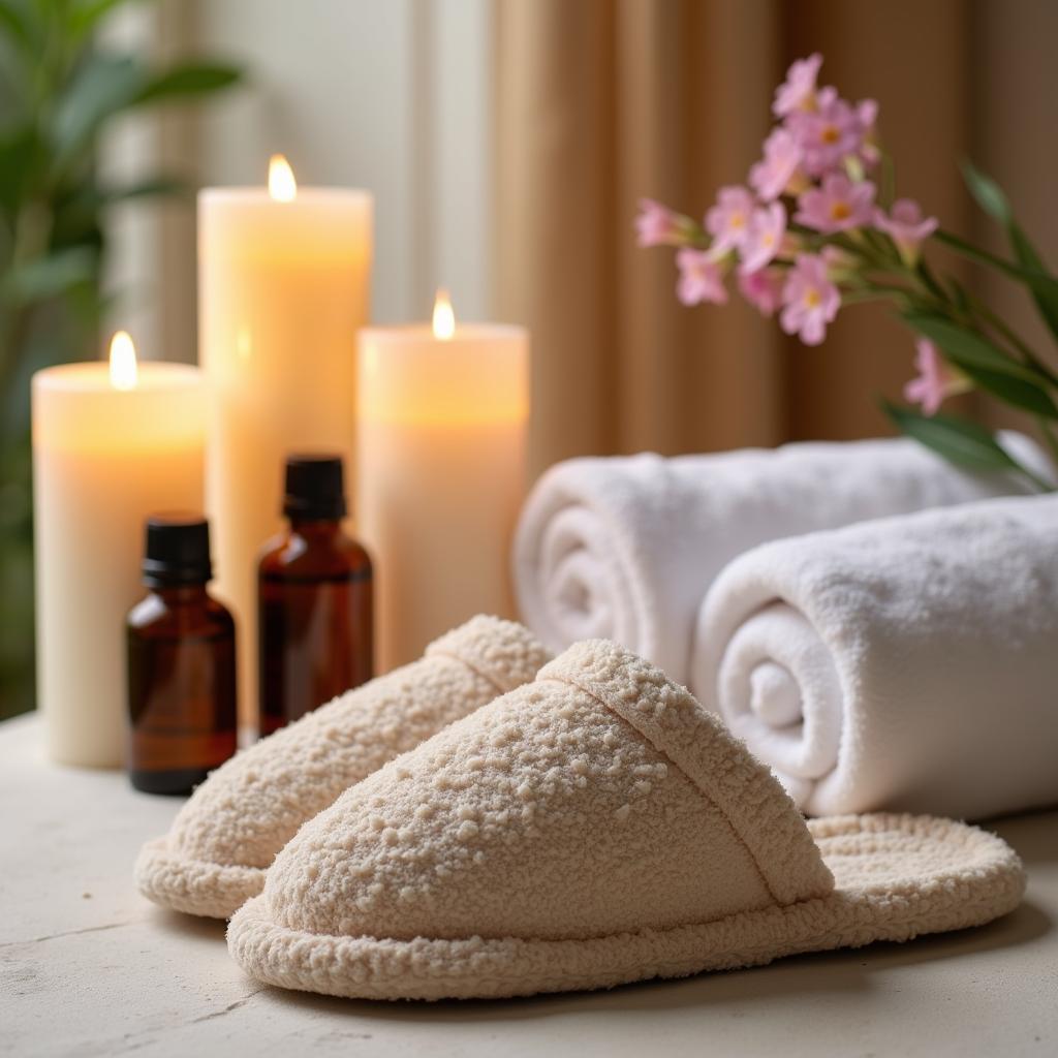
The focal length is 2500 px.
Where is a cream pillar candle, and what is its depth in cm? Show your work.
Location: (275, 361)
Edges: (241, 720), (288, 166)
Size in the image = sqrt((288 - 241)^2 + (720 - 166)^2) = 556 px
Real size ≈ 21.7 cm
Distance from the camera = focal length * real size / size in the image = 2500 * 21.7 / 556 = 97.6 cm
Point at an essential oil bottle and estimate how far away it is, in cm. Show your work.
Location: (179, 663)
Edges: (179, 792), (181, 514)
Size in the image = sqrt((181 - 179)^2 + (792 - 514)^2) = 278 px
Real size ≈ 9.9 cm
Distance from the camera = focal length * real size / size in the image = 2500 * 9.9 / 278 = 89.0 cm
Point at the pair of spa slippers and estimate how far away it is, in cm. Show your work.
Location: (541, 839)
Edges: (148, 845), (1018, 865)
Size in the image = sqrt((1018 - 148)^2 + (865 - 845)^2) = 870 px
Real size ≈ 25.1 cm
Distance from the camera = focal length * real size / size in the image = 2500 * 25.1 / 870 = 72.1 cm
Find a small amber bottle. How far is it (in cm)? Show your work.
Location: (311, 599)
Edges: (303, 715), (321, 455)
Size in the image = sqrt((321 - 303)^2 + (715 - 455)^2) = 261 px
Real size ≈ 9.5 cm
Distance from the camera = focal length * real size / size in the image = 2500 * 9.5 / 261 = 91.0 cm
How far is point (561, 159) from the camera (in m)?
1.189
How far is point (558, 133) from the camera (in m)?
1.188
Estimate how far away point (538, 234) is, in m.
1.196
